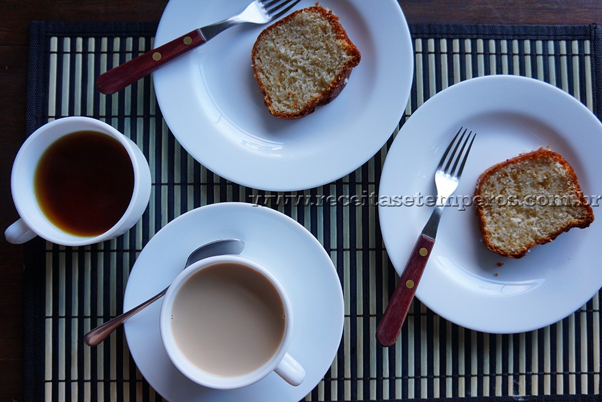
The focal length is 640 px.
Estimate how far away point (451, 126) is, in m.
0.490
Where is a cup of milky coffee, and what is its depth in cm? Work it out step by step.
Location: (228, 324)
Edge pixels: (174, 281), (300, 382)
Span in the image = √((300 - 174)² + (382 - 281)²) = 161 px
Real span ≈ 11.1 cm
Depth = focal length · real span / span in the image = 640 · 11.1 / 161 = 44.1 cm
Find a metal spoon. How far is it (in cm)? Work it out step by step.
Location: (192, 259)
Edge pixels: (84, 342), (236, 239)
Span in the image = √((236 - 84)² + (342 - 239)²) = 184 px
Real span ≈ 12.9 cm
Depth = focal length · real span / span in the image = 640 · 12.9 / 184 = 44.9 cm
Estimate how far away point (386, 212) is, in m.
0.478
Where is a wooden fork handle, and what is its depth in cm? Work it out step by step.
Location: (404, 292)
Edge pixels: (382, 345), (428, 236)
Span in the image = √((428 - 382)² + (345 - 236)²) = 118 px
Real span ≈ 8.8 cm
Depth = focal length · real span / span in the image = 640 · 8.8 / 118 = 47.7 cm
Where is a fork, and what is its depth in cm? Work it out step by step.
Location: (425, 239)
Edge pixels: (383, 344), (467, 129)
Span in the image = √((467 - 383)² + (344 - 129)²) = 231 px
Real span ≈ 17.2 cm
Depth = focal length · real span / span in the image = 640 · 17.2 / 231 = 47.7 cm
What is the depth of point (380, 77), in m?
0.480
